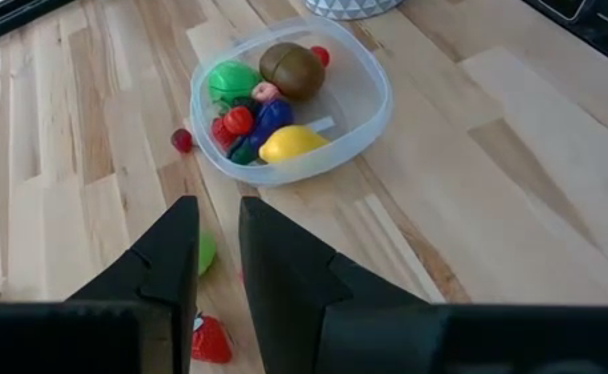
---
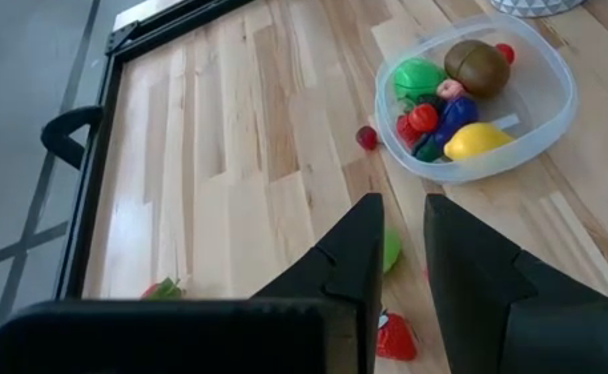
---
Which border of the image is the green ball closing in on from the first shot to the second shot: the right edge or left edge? right edge
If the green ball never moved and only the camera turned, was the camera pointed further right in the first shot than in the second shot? yes
